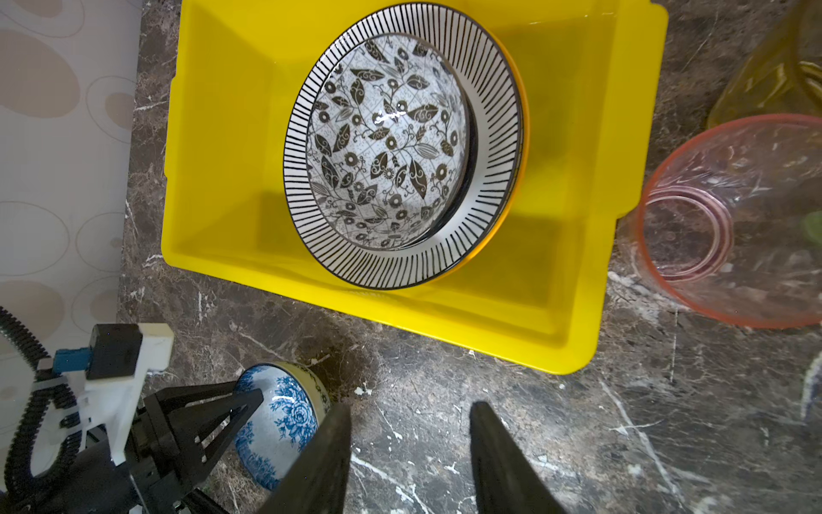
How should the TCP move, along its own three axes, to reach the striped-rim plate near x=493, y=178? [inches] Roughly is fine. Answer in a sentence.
In the end effector's own frame, reaching the striped-rim plate near x=493, y=178 takes a move of 2 in to the right, 2 in up and 5 in forward.
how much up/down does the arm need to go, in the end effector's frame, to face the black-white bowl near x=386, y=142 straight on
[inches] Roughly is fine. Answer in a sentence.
The up/down move of the end effector in its own frame that lines it up with the black-white bowl near x=386, y=142 is 2 in up.
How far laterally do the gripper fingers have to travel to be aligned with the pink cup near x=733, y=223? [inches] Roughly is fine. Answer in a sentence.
The lateral shift required before the jaws line up with the pink cup near x=733, y=223 is 9 in to the right.
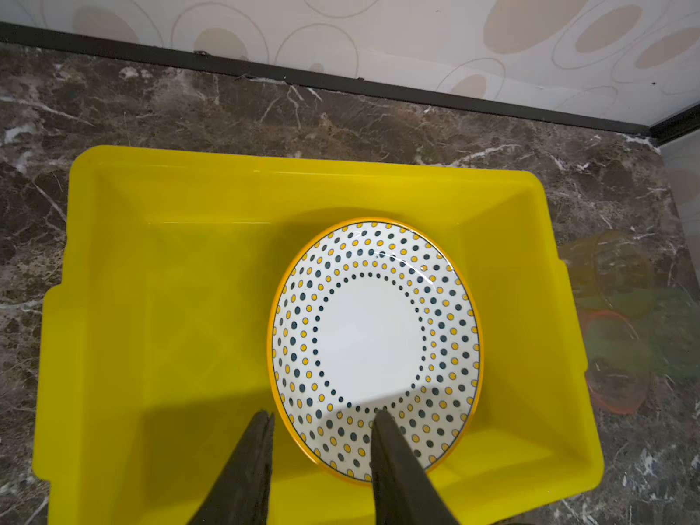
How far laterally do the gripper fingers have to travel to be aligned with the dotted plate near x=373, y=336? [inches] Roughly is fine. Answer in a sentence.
The lateral shift required before the jaws line up with the dotted plate near x=373, y=336 is 2 in to the right.
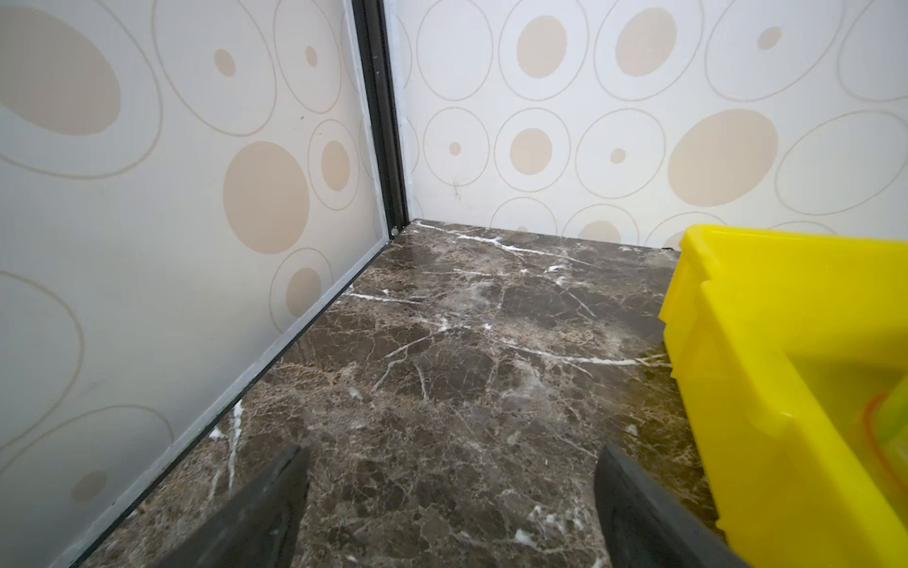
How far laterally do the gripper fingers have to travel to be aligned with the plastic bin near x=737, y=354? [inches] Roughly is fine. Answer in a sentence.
The lateral shift required before the jaws line up with the plastic bin near x=737, y=354 is 5 in to the right.
